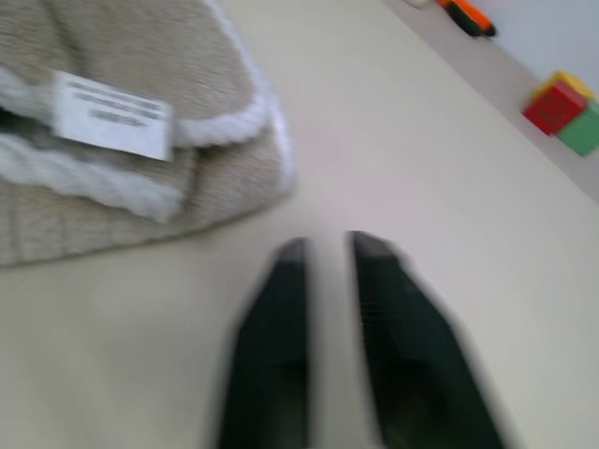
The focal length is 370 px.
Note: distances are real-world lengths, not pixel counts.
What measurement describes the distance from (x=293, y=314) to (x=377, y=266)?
22mm

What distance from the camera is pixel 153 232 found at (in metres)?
0.122

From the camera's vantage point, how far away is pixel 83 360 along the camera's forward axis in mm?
104

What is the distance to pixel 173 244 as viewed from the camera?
124 millimetres

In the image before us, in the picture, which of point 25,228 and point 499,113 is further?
point 499,113

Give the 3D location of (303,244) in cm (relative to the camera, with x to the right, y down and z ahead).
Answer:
(0.2, 0.5, 8.8)

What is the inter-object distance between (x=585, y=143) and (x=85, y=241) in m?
0.452

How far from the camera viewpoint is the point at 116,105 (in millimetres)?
105

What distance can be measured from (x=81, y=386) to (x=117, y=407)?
1.1 cm

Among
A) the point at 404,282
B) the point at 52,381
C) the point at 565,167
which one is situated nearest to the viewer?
the point at 404,282

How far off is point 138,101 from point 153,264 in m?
0.051

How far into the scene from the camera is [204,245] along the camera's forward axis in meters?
0.128

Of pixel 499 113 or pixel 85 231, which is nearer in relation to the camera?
pixel 85 231

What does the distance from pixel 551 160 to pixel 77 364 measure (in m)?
0.380

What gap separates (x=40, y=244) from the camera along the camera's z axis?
110 millimetres

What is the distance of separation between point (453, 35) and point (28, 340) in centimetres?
50.5

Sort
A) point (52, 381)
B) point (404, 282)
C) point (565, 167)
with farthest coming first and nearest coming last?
point (565, 167)
point (52, 381)
point (404, 282)

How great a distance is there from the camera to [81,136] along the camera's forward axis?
0.333ft

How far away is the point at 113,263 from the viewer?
0.116 meters

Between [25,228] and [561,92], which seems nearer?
[25,228]

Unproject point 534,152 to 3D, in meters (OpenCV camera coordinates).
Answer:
(0.212, -0.065, 0.324)

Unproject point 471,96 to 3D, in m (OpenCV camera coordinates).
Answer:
(0.164, -0.119, 0.341)

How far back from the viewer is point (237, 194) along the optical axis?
137 mm
